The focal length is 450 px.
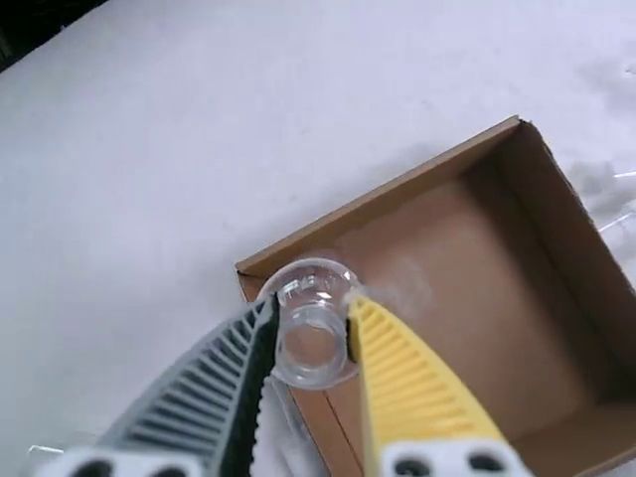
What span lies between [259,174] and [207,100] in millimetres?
67

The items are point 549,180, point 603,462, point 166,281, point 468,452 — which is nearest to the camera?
point 468,452

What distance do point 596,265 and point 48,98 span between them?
354 millimetres

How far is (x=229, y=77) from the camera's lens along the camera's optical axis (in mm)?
302

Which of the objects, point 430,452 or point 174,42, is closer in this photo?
point 430,452

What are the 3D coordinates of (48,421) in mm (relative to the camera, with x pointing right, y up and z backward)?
(-160, -108, -267)

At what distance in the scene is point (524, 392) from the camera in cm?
24.6

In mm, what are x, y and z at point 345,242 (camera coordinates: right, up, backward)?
(16, -2, -266)

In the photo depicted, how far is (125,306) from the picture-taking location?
0.273 m

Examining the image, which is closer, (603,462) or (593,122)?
(603,462)

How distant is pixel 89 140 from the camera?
303 millimetres

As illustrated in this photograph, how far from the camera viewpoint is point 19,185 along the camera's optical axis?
0.301m

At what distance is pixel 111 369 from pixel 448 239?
0.213m

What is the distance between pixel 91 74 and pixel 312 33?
156mm

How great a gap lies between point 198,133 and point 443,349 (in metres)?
0.203

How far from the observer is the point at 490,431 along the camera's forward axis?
83 millimetres

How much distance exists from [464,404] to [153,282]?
225mm

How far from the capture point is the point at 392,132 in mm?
279

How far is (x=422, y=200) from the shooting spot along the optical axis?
0.269 m

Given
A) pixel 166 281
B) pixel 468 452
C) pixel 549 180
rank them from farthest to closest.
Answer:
pixel 166 281 > pixel 549 180 > pixel 468 452

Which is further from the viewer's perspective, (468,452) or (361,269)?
(361,269)

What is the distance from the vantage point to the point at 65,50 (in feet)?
1.056

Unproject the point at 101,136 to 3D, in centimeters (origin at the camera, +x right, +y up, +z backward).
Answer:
(-14.5, 6.9, -30.3)
